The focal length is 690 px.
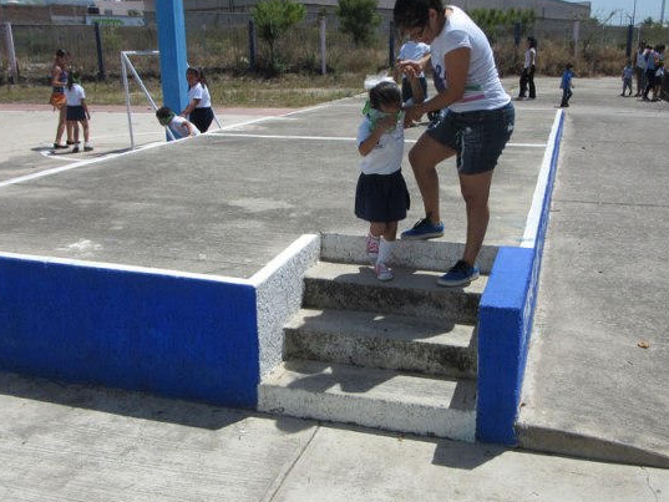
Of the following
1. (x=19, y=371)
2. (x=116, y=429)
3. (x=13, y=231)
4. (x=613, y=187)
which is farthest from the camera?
(x=613, y=187)

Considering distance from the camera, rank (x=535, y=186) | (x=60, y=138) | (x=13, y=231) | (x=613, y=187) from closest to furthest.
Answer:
(x=13, y=231) < (x=535, y=186) < (x=613, y=187) < (x=60, y=138)

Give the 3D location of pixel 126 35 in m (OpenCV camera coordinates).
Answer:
(-8.78, -9.10, 29.50)

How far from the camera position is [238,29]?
1081 inches

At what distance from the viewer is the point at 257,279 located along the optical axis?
12.1 ft

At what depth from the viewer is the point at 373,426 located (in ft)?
11.6

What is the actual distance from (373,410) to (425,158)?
5.15 ft

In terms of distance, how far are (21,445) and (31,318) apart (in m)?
0.89

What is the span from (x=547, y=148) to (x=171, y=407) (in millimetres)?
5916

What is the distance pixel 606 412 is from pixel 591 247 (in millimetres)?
2579

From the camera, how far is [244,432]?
3554 mm

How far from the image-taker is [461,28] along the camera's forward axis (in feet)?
12.0

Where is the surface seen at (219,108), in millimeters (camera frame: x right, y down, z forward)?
(-2907, -3609, 17691)

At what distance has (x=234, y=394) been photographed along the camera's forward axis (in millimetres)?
3778

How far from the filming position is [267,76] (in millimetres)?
25894

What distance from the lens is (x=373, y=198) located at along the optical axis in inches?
160

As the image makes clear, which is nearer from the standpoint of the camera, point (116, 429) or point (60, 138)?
point (116, 429)

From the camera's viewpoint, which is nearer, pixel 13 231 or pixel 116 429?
pixel 116 429

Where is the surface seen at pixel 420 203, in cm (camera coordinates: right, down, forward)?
(71, -39, 572)

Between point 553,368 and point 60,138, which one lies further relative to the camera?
point 60,138

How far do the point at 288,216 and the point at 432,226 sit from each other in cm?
130

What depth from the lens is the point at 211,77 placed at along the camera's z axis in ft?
84.9

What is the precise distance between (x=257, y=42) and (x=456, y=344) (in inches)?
973
